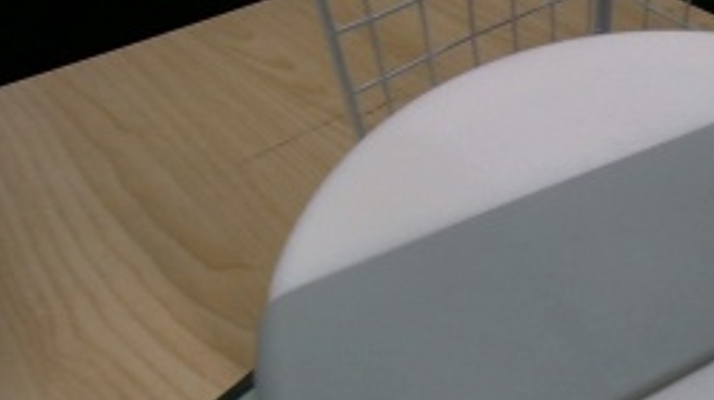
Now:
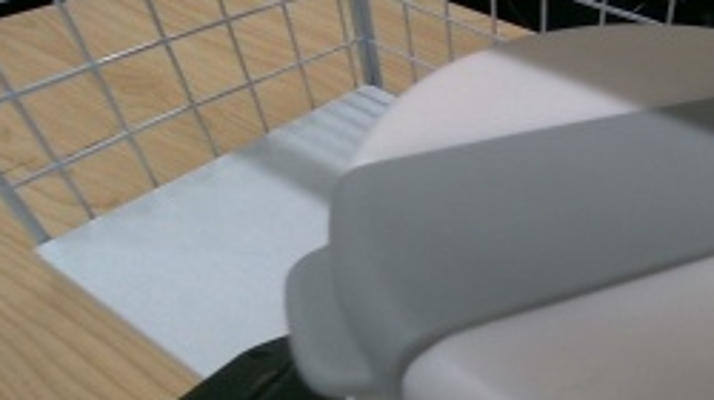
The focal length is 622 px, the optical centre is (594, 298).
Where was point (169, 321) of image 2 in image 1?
hidden
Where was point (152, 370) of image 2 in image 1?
hidden
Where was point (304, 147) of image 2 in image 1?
hidden
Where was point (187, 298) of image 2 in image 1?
hidden
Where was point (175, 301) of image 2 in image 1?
hidden
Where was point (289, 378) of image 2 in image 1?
on the gripper
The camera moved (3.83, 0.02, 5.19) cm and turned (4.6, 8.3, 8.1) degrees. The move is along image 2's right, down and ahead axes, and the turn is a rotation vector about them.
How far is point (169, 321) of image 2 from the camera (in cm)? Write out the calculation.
Match in image 1: hidden, so can't triangulate
Estimated depth ≈ 19.2 cm
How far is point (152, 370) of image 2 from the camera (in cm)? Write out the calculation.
Match in image 1: hidden, so can't triangulate
Estimated depth ≈ 19.8 cm
